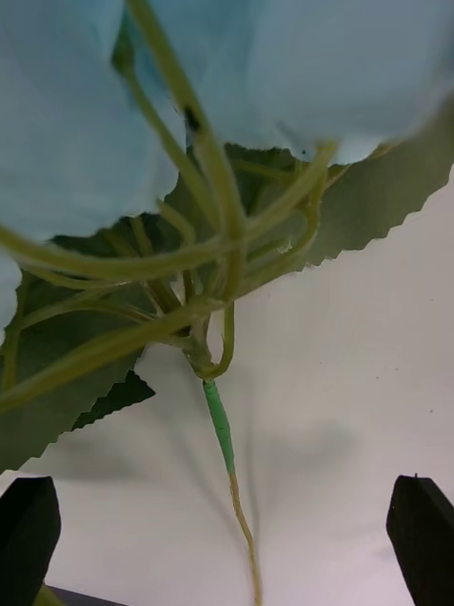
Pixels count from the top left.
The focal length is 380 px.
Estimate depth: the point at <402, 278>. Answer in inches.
4.3
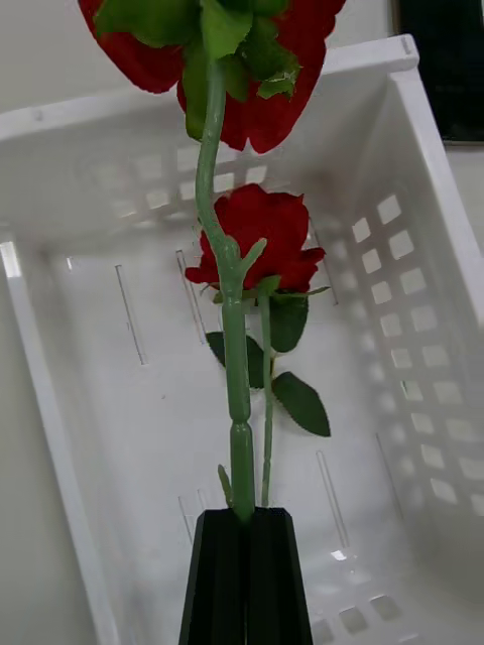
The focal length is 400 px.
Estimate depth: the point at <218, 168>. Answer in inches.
10.4
